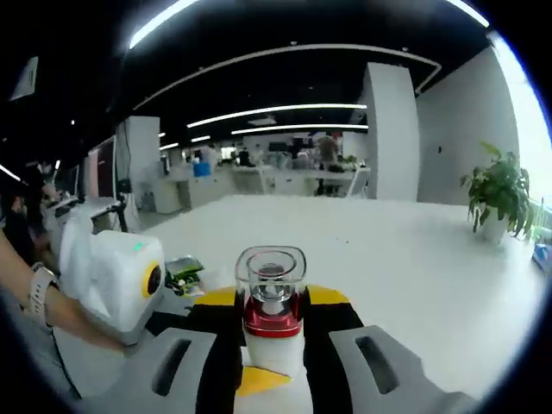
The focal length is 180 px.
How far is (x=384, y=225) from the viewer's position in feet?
1.846

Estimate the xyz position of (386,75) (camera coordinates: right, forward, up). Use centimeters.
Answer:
(171.6, 179.8, 199.5)

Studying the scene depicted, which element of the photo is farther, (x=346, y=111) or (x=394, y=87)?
(x=346, y=111)

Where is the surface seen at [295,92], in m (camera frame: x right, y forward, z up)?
(0.527, 3.642, 2.690)

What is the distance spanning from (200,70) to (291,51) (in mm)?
1543

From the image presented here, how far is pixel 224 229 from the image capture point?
604 mm

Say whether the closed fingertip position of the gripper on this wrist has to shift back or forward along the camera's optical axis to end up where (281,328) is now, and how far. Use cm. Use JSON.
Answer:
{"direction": "back", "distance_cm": 4.5}

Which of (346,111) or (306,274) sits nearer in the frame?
(306,274)

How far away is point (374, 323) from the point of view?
7.80 inches

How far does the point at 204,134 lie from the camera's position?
5.066 m

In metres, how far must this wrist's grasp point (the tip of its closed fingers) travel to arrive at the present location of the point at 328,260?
0.293

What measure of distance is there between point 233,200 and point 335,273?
0.834 metres

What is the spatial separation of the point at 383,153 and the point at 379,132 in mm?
317

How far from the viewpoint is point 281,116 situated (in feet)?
16.017

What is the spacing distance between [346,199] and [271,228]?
578 millimetres

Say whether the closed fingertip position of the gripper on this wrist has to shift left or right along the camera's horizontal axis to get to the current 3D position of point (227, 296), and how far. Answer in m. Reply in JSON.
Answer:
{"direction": "left", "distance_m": 0.037}

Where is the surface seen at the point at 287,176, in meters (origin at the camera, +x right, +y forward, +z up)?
(0.195, 2.384, 0.415)

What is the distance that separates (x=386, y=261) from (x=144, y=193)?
4636 mm

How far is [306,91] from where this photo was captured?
3.566 meters

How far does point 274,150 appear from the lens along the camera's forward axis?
512.2cm

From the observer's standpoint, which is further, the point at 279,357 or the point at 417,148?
the point at 417,148

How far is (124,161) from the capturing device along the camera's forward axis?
3212 mm

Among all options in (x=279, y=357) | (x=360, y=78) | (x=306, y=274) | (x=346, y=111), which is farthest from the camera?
(x=346, y=111)

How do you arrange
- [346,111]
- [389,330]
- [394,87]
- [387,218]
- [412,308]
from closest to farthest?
1. [389,330]
2. [412,308]
3. [387,218]
4. [394,87]
5. [346,111]

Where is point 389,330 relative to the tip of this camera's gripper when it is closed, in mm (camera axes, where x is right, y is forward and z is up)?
(156, 49, -121)

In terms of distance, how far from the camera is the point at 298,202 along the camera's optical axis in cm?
96.1

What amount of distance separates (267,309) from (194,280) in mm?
298
